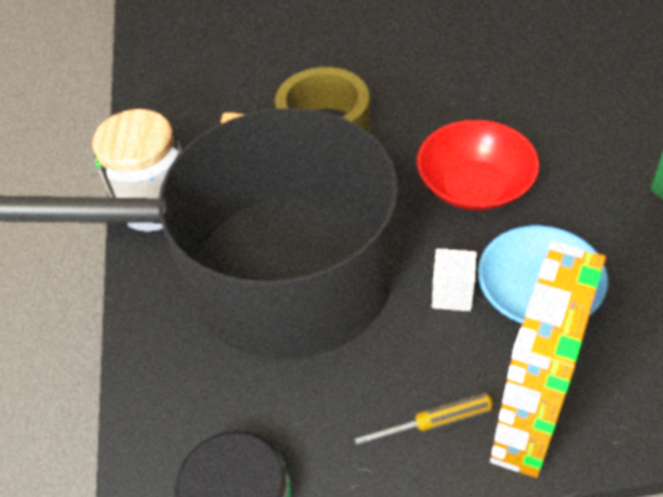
[request] Which one's nearer, the surface at (111,238) or the block at (453,279)?
[reply] block at (453,279)
[request] Depth estimate for the bowl at (478,165), please. Report lengths in m. A rough figure will do. Digits only.
[reply] 0.84
[request] which is deeper the pot at (258,227) or the screwdriver at (441,416)
[reply] pot
[request] Depth comparison between the surface at (104,104) and the surface at (512,255): which is farther?
[reply] surface at (104,104)
